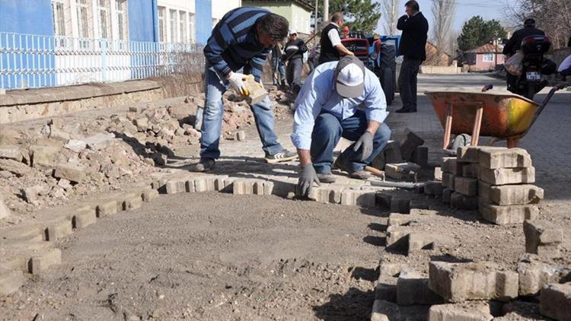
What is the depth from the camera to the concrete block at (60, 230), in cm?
440.2
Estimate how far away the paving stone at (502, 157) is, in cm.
425.0
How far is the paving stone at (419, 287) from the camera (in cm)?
279.7
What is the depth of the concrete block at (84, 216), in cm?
468.0
